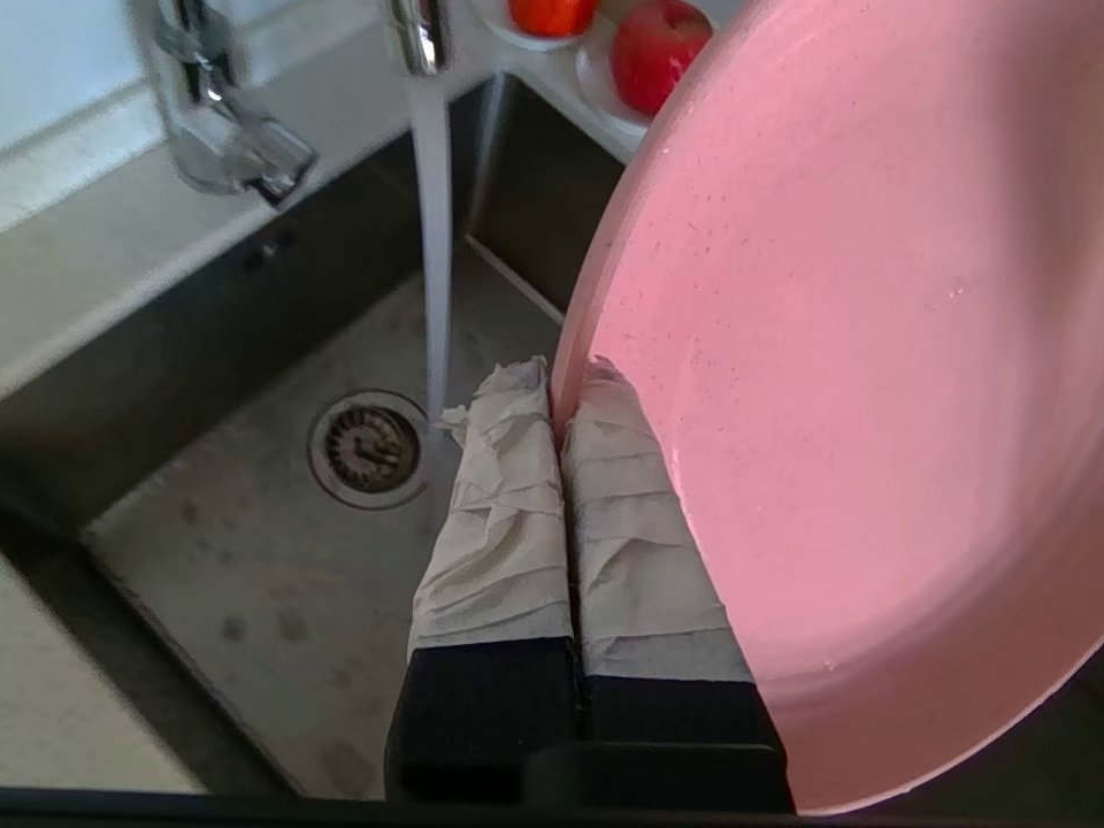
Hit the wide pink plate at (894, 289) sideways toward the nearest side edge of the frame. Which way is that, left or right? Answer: Right.
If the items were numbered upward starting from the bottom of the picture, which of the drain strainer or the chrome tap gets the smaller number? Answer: The drain strainer.
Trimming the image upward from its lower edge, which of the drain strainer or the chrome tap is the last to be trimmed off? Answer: The chrome tap.
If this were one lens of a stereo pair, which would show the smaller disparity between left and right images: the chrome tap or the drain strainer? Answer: The drain strainer.
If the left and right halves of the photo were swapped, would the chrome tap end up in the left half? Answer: No.
